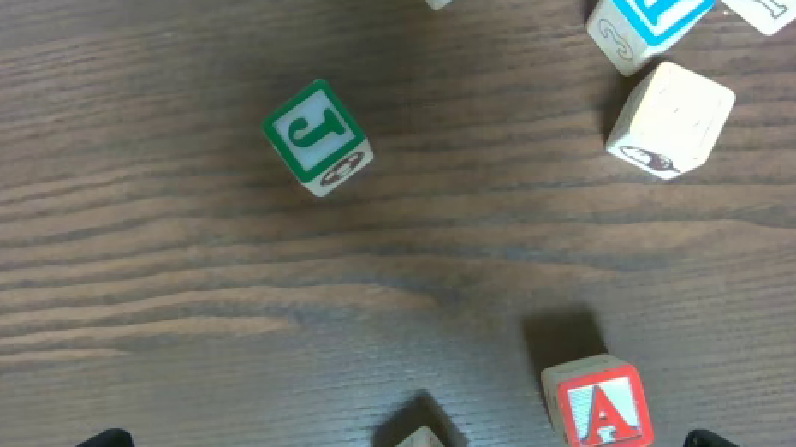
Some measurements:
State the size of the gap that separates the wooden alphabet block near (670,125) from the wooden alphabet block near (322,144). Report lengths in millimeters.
93

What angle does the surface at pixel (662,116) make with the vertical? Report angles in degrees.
88

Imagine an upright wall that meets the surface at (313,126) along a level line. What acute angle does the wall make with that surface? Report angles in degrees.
90

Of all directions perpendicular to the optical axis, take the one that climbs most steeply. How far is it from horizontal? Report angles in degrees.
7

